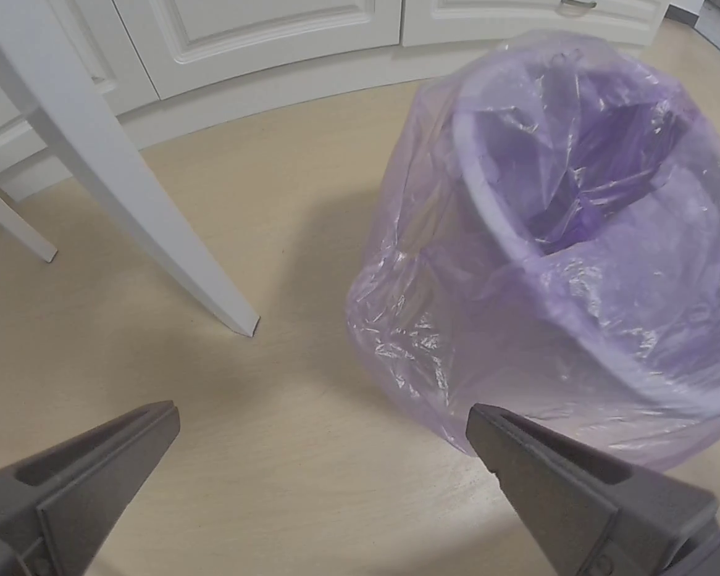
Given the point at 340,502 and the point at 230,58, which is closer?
the point at 340,502

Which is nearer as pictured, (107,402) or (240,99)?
(107,402)

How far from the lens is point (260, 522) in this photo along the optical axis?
25.8 centimetres

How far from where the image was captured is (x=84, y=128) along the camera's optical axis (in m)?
0.091

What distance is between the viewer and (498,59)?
15.1 centimetres

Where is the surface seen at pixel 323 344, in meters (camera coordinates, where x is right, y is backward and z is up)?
(-0.038, -0.337, -0.060)

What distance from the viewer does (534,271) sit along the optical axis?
0.107 metres

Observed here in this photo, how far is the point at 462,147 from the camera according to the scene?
132mm

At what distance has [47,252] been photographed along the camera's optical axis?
0.351 metres

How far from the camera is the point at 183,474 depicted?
10.74 inches

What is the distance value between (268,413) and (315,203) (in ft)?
0.865

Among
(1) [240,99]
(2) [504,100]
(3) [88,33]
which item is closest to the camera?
(2) [504,100]

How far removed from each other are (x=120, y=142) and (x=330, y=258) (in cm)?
27.8

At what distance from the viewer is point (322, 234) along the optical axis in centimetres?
39.2

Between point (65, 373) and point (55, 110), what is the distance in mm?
392

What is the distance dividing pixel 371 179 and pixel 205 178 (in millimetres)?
248

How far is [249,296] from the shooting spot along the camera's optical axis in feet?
1.170

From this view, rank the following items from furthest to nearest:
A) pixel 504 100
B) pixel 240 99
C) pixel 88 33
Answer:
1. pixel 240 99
2. pixel 88 33
3. pixel 504 100

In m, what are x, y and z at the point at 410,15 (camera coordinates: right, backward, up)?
(0.091, -0.395, 0.421)

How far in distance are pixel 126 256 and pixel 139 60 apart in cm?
28.4

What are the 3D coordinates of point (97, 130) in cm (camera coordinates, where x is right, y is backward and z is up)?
(-11.0, -9.7, 6.4)

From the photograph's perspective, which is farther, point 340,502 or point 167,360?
point 167,360

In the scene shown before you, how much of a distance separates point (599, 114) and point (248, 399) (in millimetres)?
383
